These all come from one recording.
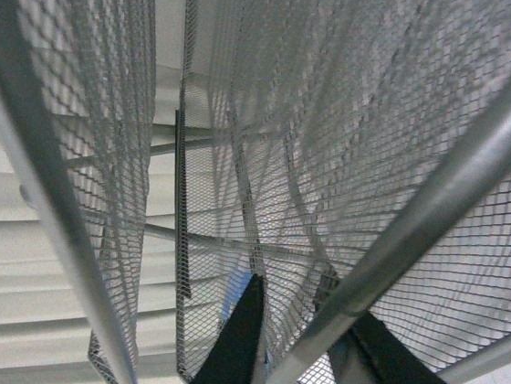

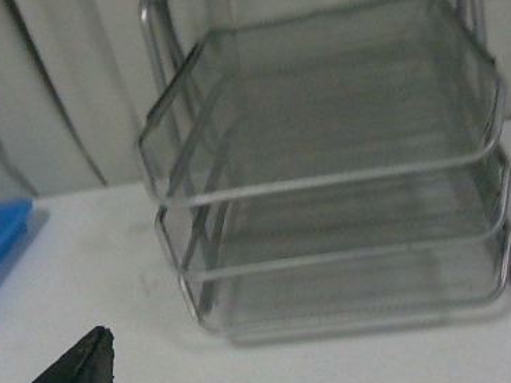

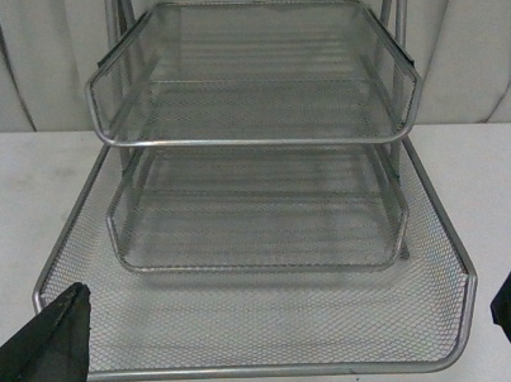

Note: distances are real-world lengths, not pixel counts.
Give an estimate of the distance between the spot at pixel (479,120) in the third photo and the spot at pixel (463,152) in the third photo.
2.9 in.
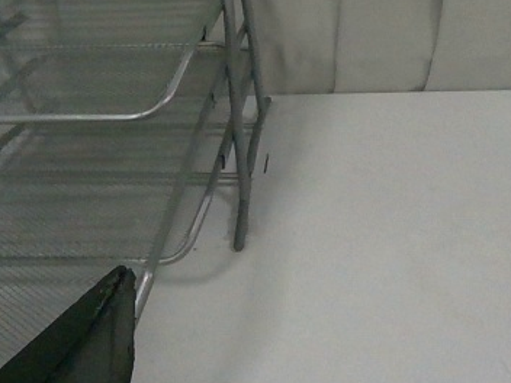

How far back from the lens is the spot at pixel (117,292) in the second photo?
22.5 in.
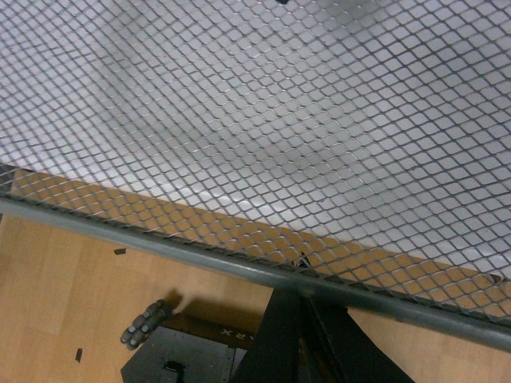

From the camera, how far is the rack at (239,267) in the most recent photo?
3.4 in.
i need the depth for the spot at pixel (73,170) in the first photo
3.0 in.
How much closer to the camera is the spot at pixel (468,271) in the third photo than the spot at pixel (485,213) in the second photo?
7.0 in.
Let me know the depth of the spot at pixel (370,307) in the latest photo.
3.2 in.
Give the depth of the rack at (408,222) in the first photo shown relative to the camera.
3.0 in.
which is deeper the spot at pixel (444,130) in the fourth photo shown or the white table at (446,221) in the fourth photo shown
The spot at pixel (444,130) in the fourth photo shown.
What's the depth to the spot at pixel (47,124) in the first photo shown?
2.6 in.
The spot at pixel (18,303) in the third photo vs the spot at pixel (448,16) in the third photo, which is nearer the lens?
The spot at pixel (18,303) in the third photo.
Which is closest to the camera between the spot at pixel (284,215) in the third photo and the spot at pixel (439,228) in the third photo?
The spot at pixel (439,228) in the third photo.
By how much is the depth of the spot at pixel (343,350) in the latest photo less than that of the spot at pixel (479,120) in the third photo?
25.3 in.
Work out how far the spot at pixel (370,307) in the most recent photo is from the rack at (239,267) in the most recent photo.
1.4 in.
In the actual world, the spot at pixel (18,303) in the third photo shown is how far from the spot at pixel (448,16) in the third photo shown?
22.8 in.
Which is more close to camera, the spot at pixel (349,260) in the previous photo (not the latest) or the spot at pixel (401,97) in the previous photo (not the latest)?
The spot at pixel (349,260) in the previous photo (not the latest).
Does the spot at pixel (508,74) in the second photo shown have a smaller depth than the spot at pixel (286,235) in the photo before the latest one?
No.
